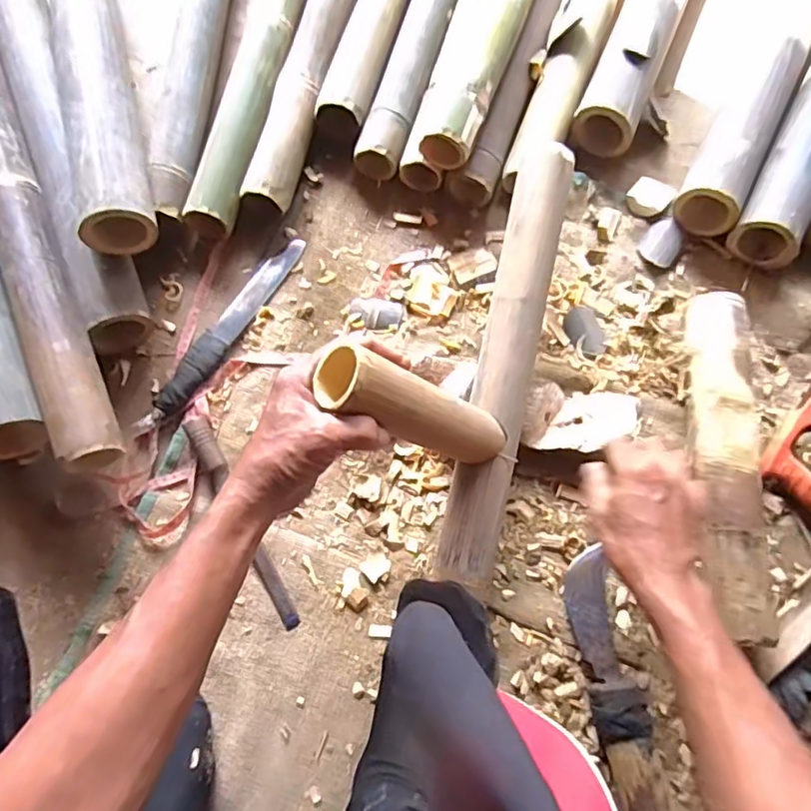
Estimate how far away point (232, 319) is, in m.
0.68
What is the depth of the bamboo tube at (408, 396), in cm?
49.0
